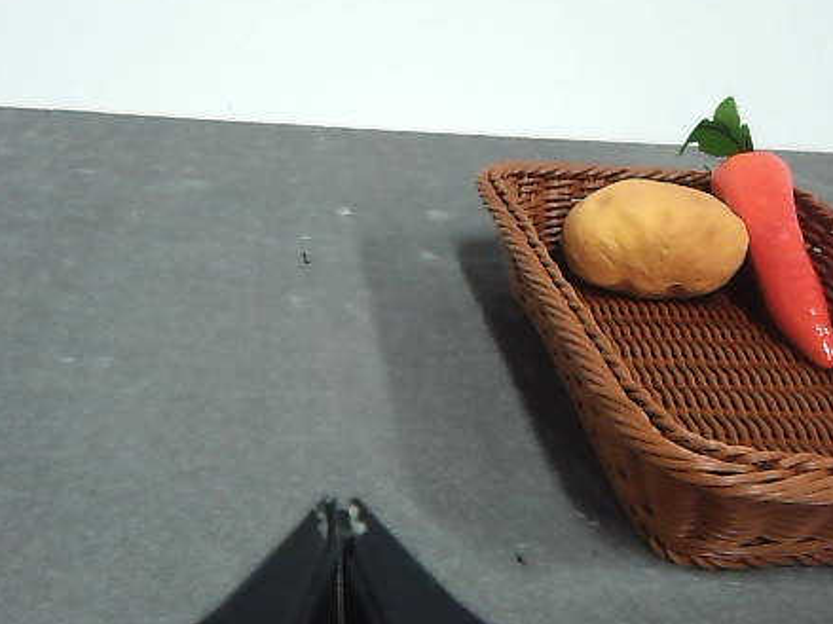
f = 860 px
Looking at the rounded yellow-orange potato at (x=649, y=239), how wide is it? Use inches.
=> 2.3in
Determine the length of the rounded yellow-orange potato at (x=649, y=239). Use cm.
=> 9.2cm
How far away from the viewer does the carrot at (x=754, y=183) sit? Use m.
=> 0.468m
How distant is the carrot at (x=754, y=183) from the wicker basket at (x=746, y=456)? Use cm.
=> 26.3cm
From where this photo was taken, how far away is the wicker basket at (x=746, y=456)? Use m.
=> 0.259m
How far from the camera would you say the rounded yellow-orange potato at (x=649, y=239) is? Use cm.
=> 44.1cm
